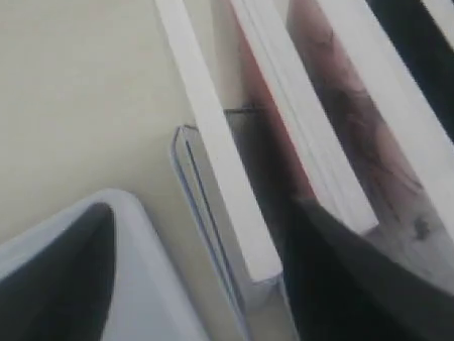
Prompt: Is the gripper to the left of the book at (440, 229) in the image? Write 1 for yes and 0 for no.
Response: 1

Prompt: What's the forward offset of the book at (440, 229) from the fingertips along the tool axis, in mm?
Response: 43 mm.

